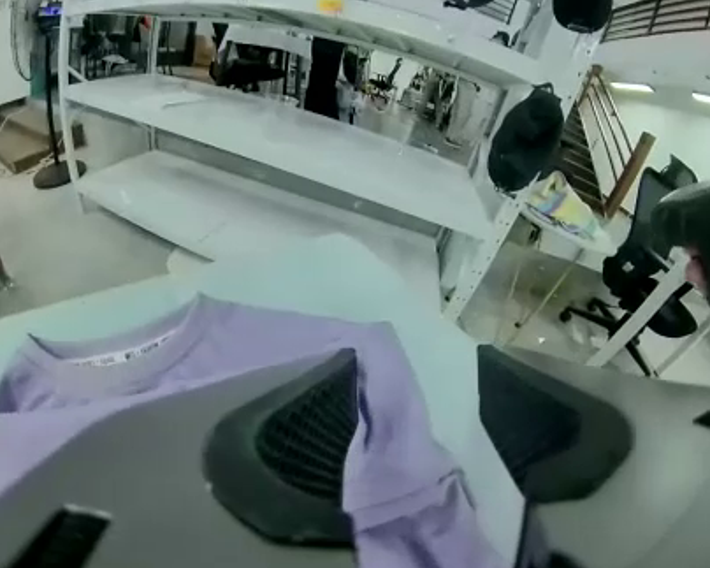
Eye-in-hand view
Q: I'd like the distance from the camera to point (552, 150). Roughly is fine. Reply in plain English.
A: Approximately 41 cm.
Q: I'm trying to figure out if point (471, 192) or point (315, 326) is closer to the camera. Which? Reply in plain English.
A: It's point (315, 326).
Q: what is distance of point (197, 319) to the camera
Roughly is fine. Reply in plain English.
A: It's 25 cm away.
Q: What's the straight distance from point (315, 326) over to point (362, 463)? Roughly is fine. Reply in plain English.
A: Roughly 13 cm.
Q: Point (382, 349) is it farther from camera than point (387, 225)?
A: No.
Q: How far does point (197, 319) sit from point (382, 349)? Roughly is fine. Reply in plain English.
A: They're about 18 cm apart.
